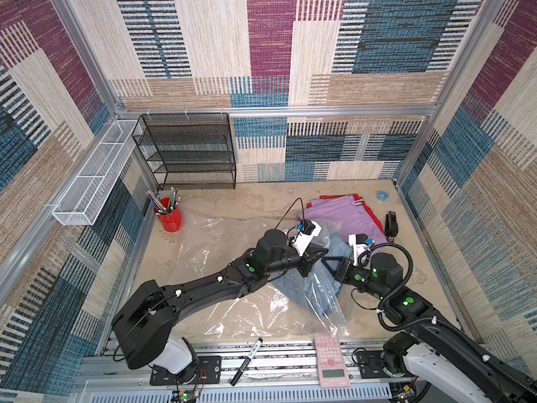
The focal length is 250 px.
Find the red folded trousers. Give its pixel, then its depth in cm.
(357, 198), 110.5 cm
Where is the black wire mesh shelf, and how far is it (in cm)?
(187, 150), 111.8 cm
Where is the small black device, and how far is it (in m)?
(390, 231), 1.001 m
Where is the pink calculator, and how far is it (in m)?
(333, 369), 0.741 m
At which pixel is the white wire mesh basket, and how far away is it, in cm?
(84, 199), 72.5 cm
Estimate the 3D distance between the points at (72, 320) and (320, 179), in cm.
108.6
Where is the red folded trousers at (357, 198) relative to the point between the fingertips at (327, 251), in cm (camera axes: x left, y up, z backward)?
-21.8, 16.6, -37.6
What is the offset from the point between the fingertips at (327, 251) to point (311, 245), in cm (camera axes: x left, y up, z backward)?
5.1, 2.1, 3.1
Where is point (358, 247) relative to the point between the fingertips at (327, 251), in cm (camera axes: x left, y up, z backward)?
-8.5, 1.4, 1.1
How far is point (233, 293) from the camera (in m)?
0.556
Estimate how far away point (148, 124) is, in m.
0.968
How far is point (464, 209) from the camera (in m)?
0.857
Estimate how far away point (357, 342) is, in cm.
82.5
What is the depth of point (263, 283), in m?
0.620
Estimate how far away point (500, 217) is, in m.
0.721
